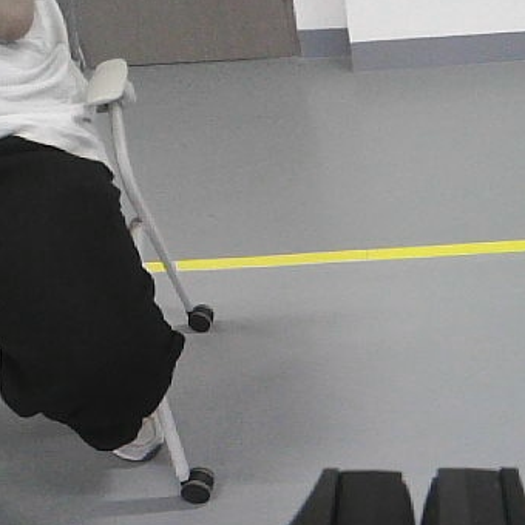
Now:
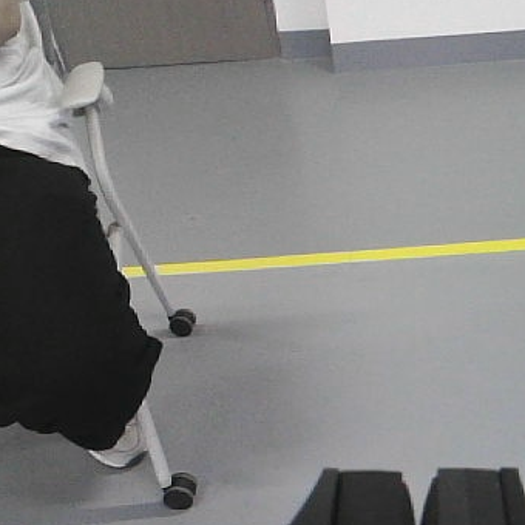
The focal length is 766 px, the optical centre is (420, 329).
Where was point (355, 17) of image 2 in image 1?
[374, 17]
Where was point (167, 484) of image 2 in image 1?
[185, 478]
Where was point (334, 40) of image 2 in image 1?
[353, 39]
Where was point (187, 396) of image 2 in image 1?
[204, 391]
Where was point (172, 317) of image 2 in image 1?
[191, 312]
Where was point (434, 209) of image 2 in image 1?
[452, 208]
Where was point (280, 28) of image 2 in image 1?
[299, 27]
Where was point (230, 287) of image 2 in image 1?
[248, 284]
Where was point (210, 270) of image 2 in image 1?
[228, 267]
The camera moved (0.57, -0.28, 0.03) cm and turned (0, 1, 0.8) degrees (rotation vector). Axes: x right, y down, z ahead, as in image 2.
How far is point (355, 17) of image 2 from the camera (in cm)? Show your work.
Match in image 1: (374, 17)
Lens distortion: small
Corrected for the turn = (374, 17) rotated by (0, -1, -0.8) degrees = (356, 17)
Parallax in x = 356 - 355 = 1 px, too small to triangulate
Depth by eye ~ 304.7 cm
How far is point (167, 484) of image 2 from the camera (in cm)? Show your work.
Match in image 1: (185, 478)
Lens distortion: small
Corrected for the turn = (185, 478) rotated by (0, -1, -0.8) degrees = (172, 482)
Parallax in x = 172 - 167 = 5 px, too small to triangulate
Depth by eye ~ 127.6 cm
